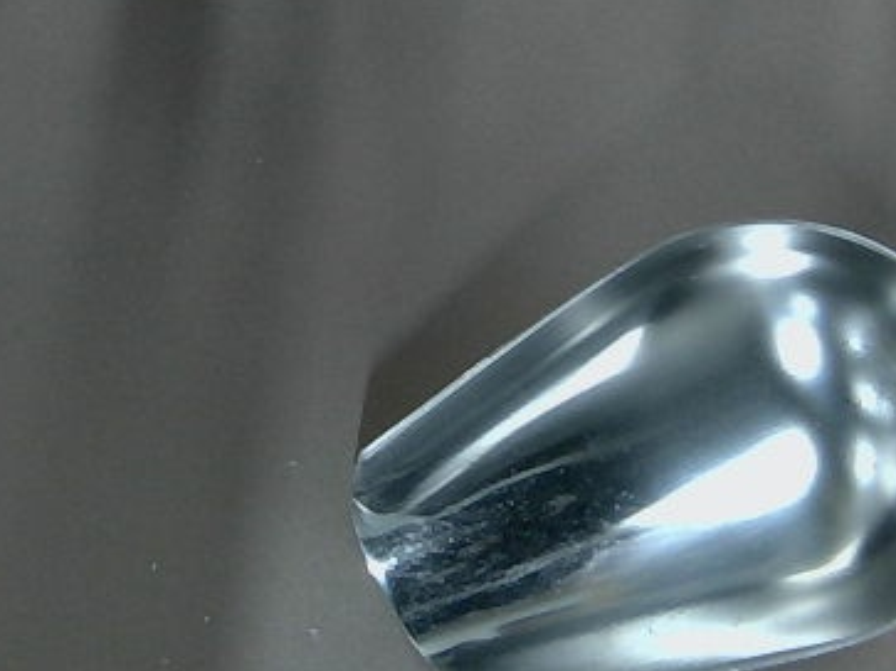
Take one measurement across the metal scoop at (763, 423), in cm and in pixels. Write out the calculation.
Actual span ~ 9.7 cm
Endpoints: (724, 228), (809, 653)
Span in pixels = sqrt((809 - 724)**2 + (653 - 228)**2) = 433 px
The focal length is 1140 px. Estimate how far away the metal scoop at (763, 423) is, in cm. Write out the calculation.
Depth = focal length * actual span / span in pixels = 1140 * 9.7 / 433 = 25.5 cm
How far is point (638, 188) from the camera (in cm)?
28.8
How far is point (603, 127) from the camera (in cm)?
28.9
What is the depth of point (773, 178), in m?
0.288
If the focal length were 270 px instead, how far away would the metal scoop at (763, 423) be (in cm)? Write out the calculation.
Depth = focal length * actual span / span in pixels = 270 * 9.7 / 433 = 6.0 cm
